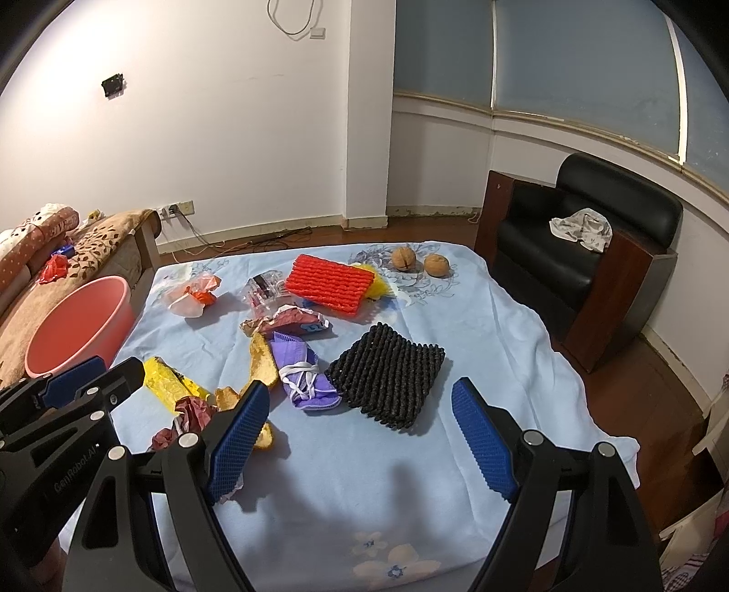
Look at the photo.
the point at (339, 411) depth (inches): 8.8
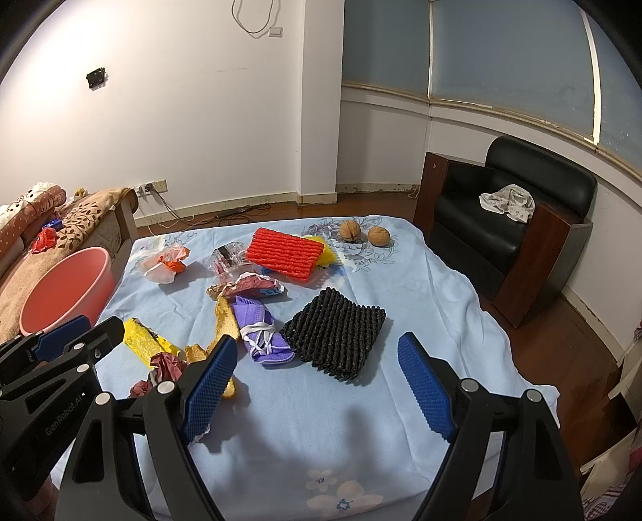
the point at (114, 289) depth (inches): 11.2
